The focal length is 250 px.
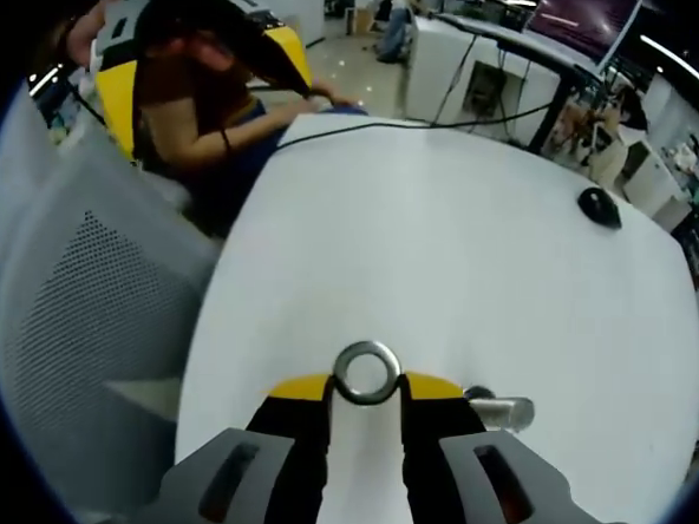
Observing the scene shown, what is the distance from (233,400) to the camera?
14.4cm

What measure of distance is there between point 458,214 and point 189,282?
0.258 metres

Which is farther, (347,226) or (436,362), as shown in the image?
(347,226)

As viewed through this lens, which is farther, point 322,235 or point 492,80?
point 492,80

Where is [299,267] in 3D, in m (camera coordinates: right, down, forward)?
(-0.040, 0.004, 0.196)

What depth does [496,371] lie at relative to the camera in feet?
0.495

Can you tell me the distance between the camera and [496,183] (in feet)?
0.811

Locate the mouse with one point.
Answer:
(598, 208)

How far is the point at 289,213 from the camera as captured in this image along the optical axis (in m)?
0.224

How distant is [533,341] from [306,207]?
234 mm

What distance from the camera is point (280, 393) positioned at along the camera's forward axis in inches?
3.24

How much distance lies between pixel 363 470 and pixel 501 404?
0.098 meters

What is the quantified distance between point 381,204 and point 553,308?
0.631 feet

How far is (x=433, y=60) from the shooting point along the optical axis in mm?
1290

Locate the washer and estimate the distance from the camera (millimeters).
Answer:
[366,371], 157 millimeters

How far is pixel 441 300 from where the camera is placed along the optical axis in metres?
0.181

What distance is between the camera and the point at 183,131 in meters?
0.340

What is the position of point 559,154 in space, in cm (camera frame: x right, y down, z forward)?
(171.0, -90.5, 137.0)

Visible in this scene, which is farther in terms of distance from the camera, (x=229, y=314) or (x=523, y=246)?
(x=523, y=246)
